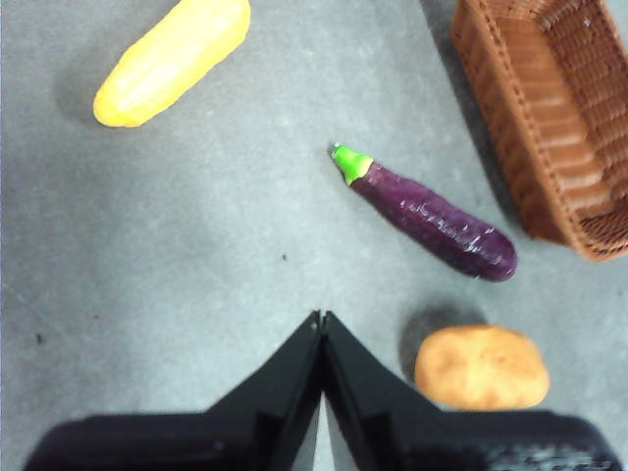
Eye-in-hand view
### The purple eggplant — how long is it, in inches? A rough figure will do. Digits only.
6

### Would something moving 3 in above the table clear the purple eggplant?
yep

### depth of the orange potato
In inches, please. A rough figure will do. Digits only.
11

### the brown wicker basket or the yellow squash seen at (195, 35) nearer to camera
yellow squash

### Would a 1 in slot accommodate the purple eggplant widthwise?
nope

